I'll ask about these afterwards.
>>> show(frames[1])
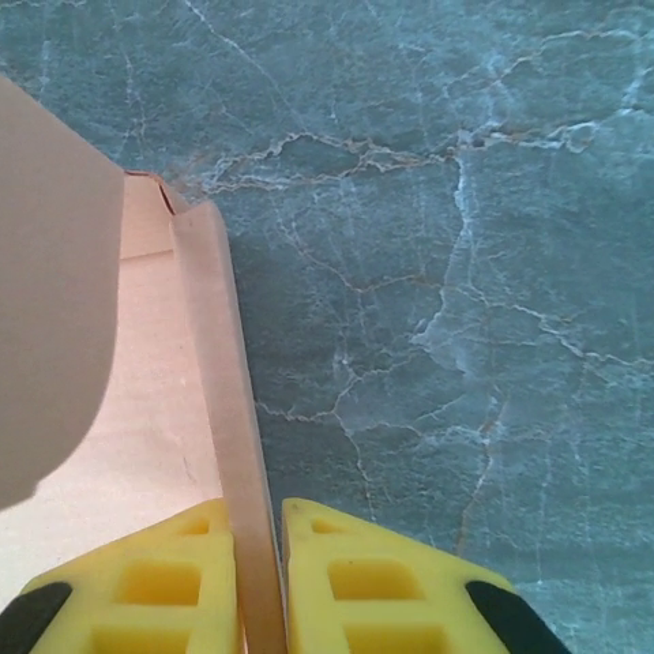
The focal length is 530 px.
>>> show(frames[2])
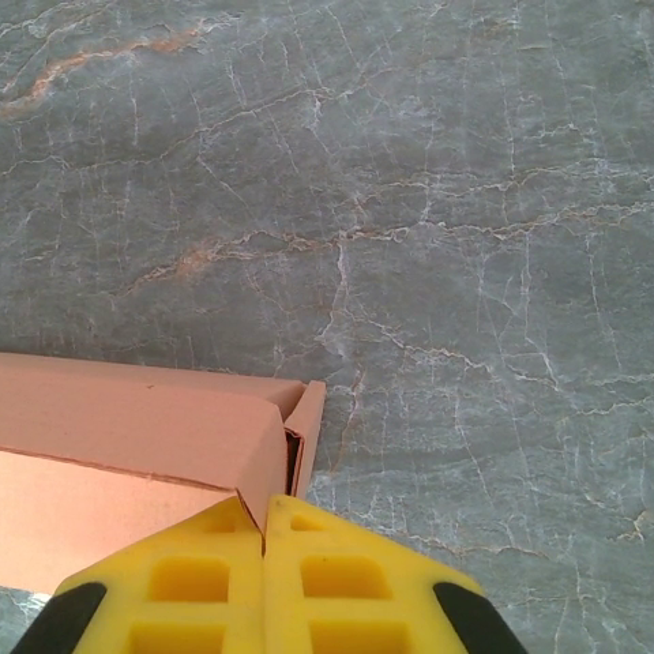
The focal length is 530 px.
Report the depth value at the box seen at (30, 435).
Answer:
10.5 cm
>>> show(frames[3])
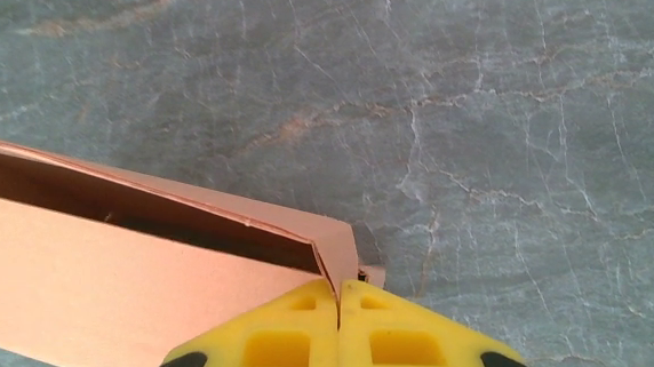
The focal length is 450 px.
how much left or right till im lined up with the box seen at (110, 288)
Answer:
5.8 cm to the left
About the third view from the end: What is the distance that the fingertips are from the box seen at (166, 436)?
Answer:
3.8 cm
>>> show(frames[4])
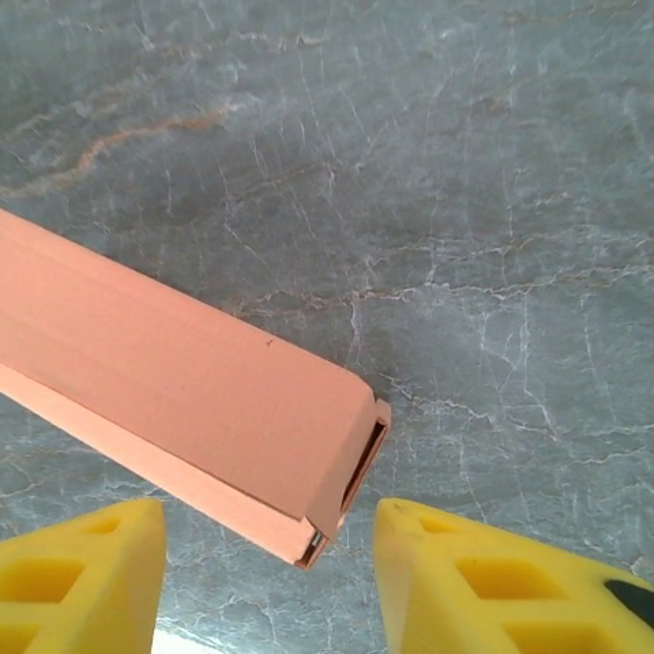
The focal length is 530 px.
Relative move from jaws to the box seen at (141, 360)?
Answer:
3.1 cm to the left, 0.8 cm up and 4.3 cm forward
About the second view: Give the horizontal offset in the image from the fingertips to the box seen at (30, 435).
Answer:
4.7 cm to the left
